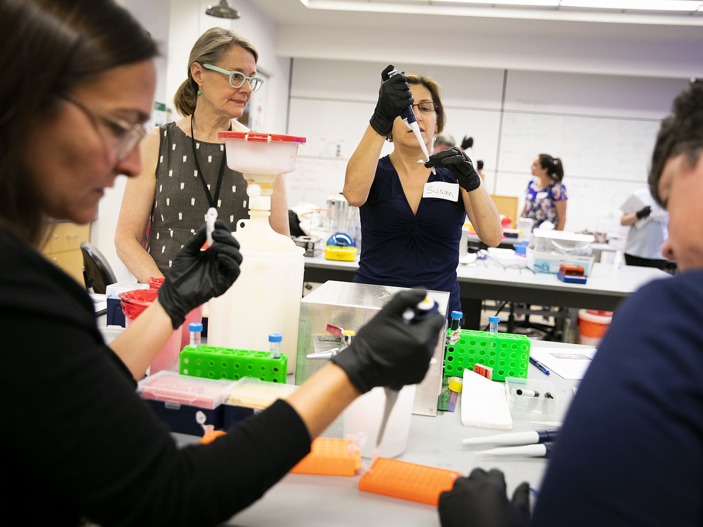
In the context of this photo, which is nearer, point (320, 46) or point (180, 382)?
point (180, 382)

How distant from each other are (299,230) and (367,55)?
141 inches

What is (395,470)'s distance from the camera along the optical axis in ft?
3.19

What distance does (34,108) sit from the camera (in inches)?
23.6

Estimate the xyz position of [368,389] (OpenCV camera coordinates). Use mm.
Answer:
(26, 189, 824)

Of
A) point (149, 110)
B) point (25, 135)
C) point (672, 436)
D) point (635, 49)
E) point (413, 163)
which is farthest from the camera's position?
point (635, 49)

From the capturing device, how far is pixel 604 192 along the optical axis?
268 inches

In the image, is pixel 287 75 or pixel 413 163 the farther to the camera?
pixel 287 75

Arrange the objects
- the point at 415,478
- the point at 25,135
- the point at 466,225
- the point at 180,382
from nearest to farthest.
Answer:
the point at 25,135 < the point at 415,478 < the point at 180,382 < the point at 466,225

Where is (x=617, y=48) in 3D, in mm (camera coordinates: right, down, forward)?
(3058, -2466, 6206)

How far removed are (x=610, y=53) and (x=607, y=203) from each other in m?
1.78

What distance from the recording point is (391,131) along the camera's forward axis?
220 centimetres

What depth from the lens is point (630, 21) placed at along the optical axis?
5.53m

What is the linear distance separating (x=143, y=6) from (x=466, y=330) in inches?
158

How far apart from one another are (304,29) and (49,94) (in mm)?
6735

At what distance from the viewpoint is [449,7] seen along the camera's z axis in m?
5.72

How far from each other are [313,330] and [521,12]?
5516mm

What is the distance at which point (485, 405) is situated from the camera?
4.16 feet

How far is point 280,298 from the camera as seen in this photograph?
140cm

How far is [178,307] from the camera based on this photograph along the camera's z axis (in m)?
1.11

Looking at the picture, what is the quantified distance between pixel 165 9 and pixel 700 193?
16.3 feet

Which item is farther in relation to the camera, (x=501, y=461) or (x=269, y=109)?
(x=269, y=109)

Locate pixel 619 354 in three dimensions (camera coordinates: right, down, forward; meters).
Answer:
(0.27, 0.09, 0.55)
